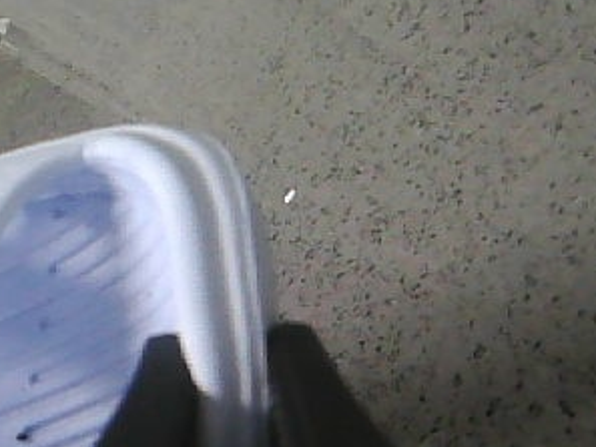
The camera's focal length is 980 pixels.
(1) Say how much deeper pixel (x=340, y=57) sits than pixel (x=39, y=233). I need it in centimeters.
Solution: Depth difference is 26.9 centimeters.
(2) Say how much deeper pixel (x=195, y=55) sits than pixel (x=199, y=393). I need it in centimeters.
Solution: Depth difference is 44.3 centimeters.
(3) Say how much deeper pixel (x=221, y=103) sits than pixel (x=366, y=249). I need it in centimeters.
Solution: Depth difference is 13.7 centimeters.
